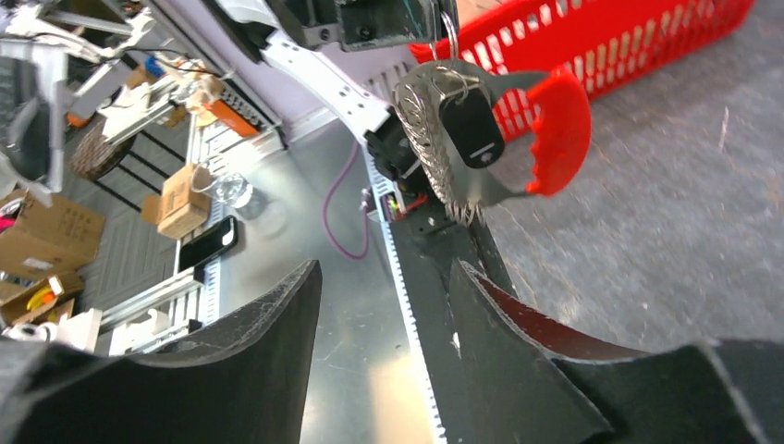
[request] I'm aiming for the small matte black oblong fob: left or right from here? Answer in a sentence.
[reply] Measured against the claw, the small matte black oblong fob lies right.
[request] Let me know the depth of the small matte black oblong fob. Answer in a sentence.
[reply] The image puts the small matte black oblong fob at a depth of 172 mm.
